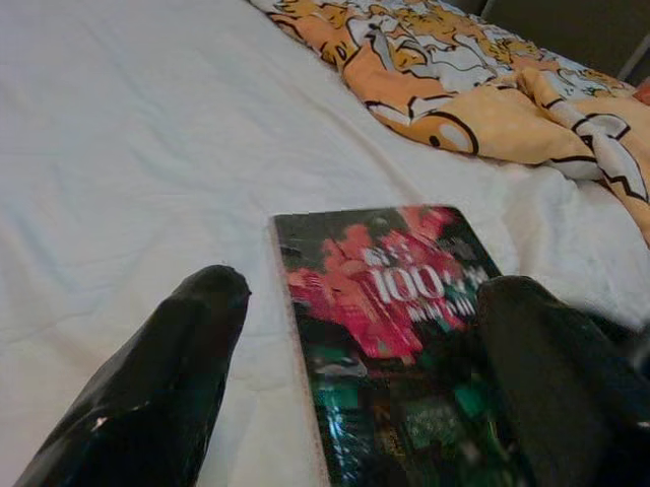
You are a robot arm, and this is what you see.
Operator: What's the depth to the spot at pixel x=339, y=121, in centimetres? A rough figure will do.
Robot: 43 cm
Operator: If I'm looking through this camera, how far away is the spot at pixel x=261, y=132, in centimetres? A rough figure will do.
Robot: 37 cm
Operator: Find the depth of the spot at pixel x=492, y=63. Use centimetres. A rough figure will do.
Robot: 77 cm
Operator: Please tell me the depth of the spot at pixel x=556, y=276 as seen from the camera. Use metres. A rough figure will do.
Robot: 0.33 m
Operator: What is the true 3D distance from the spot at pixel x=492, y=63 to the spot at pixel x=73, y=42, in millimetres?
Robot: 677 mm
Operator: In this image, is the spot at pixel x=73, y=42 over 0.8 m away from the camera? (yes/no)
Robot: No
